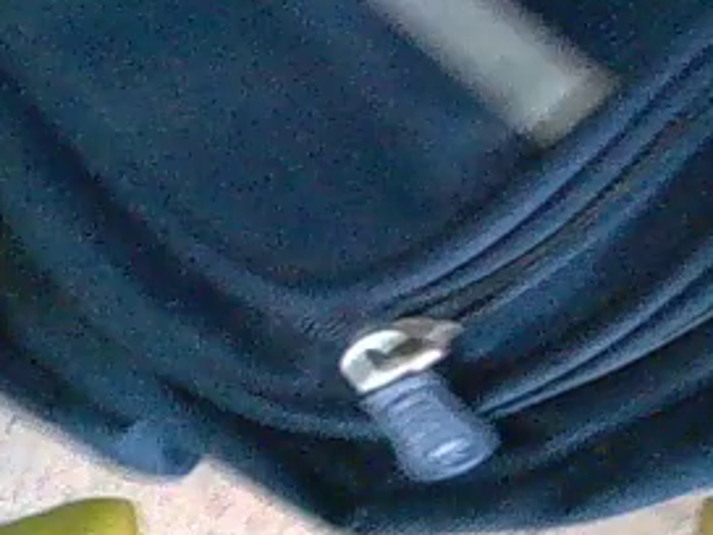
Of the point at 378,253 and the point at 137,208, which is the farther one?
the point at 137,208

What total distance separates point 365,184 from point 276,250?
18 millimetres

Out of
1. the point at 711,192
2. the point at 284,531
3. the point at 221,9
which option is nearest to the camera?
the point at 711,192

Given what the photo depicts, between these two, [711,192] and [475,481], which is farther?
[475,481]

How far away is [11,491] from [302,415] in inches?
6.77

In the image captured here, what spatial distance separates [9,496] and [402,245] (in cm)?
20.8

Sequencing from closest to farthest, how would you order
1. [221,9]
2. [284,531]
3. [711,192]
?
[711,192], [221,9], [284,531]

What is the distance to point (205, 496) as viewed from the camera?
272 mm

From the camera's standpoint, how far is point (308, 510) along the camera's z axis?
185mm

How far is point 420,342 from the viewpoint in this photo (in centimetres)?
14.7

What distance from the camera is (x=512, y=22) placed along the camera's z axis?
0.13 metres

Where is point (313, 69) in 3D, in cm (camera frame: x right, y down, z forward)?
(-0.6, -2.9, 15.0)

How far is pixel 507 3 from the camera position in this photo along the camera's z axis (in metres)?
0.13

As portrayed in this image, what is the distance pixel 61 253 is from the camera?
7.42 inches

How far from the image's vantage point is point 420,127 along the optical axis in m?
0.14

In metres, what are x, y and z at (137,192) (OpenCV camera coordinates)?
(-0.036, -0.013, 0.171)

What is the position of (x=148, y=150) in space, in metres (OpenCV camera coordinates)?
(-0.034, -0.019, 0.169)

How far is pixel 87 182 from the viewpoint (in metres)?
0.18

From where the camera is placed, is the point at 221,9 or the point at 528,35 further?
the point at 221,9

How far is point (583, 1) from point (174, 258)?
0.08 metres

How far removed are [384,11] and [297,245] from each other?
3.7 cm

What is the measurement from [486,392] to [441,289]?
0.061 ft

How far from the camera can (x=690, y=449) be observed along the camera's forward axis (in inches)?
5.79
